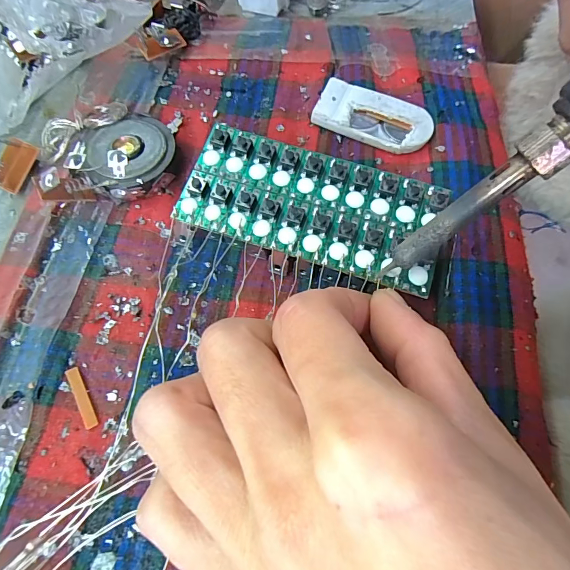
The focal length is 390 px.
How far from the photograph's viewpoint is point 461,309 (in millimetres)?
139

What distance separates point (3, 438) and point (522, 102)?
0.243 meters

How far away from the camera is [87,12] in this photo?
163 mm

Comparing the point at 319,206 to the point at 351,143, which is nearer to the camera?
the point at 319,206

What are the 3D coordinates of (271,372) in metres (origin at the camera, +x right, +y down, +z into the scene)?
(-0.003, 0.020, 0.090)

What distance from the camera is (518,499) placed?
0.063m

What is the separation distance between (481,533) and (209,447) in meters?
0.053

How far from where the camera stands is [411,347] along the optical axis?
4.09 inches

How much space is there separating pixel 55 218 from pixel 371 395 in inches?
5.77

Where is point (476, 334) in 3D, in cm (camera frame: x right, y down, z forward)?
(6.7, 1.7, 13.5)

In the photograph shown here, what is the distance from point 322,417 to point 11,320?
12.7cm

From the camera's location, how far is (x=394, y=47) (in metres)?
0.198

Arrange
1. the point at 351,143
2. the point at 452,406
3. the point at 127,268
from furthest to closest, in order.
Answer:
1. the point at 351,143
2. the point at 127,268
3. the point at 452,406

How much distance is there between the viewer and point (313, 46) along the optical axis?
197mm

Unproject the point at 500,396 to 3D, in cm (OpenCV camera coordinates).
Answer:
(7.0, 3.7, 12.7)

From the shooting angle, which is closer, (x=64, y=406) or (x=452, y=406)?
(x=452, y=406)

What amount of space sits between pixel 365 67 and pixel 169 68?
9.6 centimetres

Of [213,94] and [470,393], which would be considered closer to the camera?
[470,393]

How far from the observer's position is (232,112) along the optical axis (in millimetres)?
181

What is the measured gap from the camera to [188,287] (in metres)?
0.146

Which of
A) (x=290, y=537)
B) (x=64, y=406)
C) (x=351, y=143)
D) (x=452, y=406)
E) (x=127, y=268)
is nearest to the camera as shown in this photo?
(x=290, y=537)

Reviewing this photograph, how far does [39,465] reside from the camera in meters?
0.122

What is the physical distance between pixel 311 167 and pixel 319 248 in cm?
3.2
